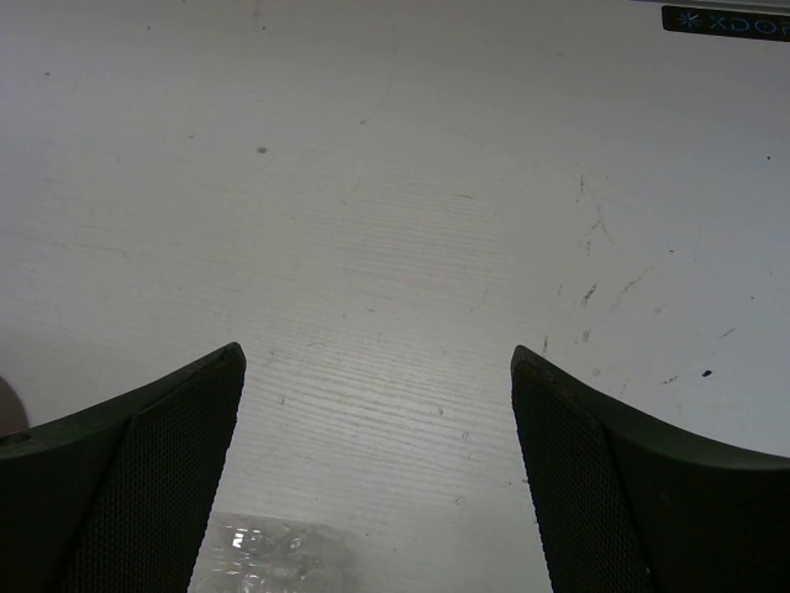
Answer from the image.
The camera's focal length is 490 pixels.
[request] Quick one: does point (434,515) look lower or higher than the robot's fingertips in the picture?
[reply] Point (434,515) is lower in the picture.
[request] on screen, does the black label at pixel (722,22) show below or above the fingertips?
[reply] The black label at pixel (722,22) appears above the fingertips in the picture.
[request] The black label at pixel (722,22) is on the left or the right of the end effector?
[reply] Looks like right.
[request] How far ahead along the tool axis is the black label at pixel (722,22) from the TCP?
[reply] Something like 338mm.
